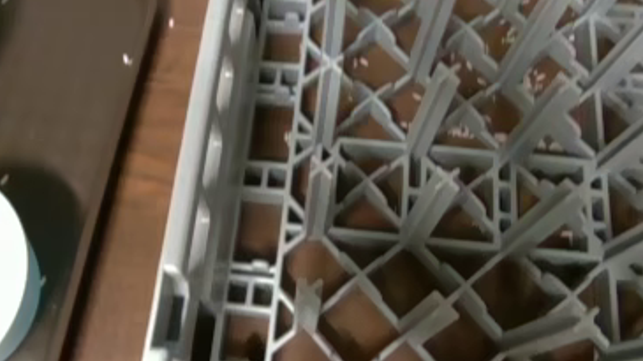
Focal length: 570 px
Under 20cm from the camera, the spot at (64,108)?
No.
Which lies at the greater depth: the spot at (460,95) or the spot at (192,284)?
The spot at (460,95).
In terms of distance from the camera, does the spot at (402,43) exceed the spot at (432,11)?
Yes.
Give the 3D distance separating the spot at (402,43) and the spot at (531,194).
Roughly 12.4cm.
